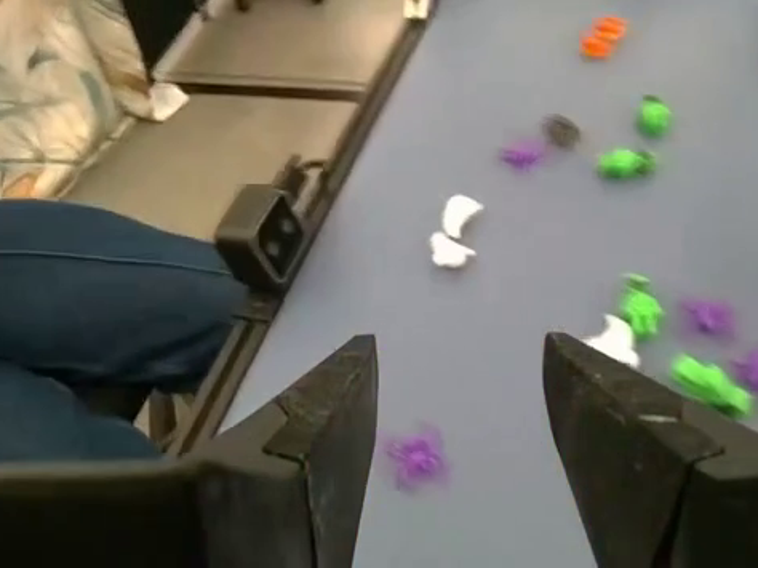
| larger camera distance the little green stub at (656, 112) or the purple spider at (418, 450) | The little green stub |
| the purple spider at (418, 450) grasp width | 23 mm |
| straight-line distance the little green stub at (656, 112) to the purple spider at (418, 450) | 280 mm |
